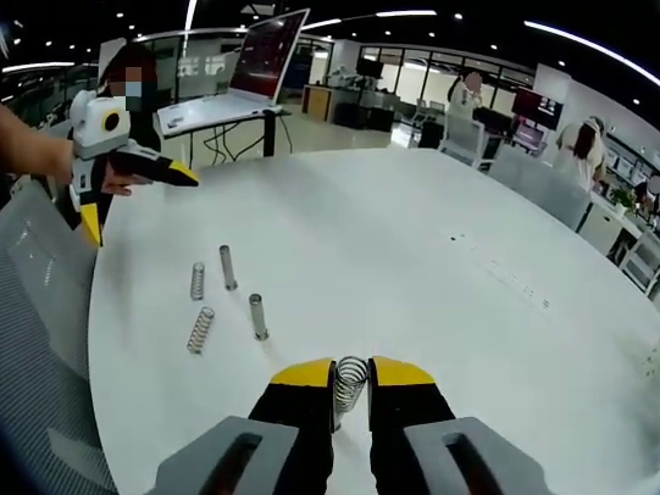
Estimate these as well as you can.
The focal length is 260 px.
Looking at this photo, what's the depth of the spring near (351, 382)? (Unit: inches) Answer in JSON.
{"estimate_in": 4.4}
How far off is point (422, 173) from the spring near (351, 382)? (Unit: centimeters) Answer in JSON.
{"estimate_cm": 72.7}
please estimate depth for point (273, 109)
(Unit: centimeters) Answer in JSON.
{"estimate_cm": 48.4}
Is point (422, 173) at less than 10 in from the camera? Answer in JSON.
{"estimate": false}
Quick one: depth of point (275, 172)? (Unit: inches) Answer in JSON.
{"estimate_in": 23.1}
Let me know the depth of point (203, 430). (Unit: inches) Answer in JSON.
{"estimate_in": 6.2}
